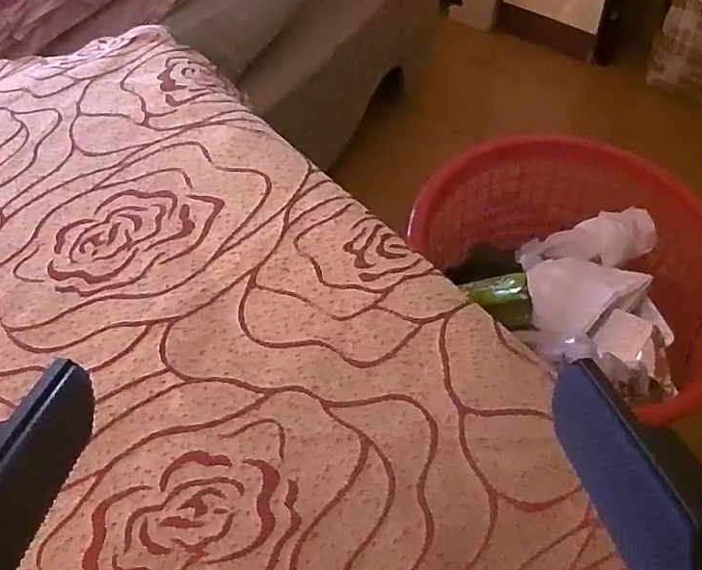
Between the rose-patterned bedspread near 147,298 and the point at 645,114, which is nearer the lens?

The rose-patterned bedspread near 147,298

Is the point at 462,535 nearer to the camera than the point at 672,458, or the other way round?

The point at 672,458

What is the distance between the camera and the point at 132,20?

70.1 cm

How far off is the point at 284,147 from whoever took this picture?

28.9 cm

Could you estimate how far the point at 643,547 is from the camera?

7.7 cm

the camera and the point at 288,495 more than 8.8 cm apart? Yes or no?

Yes

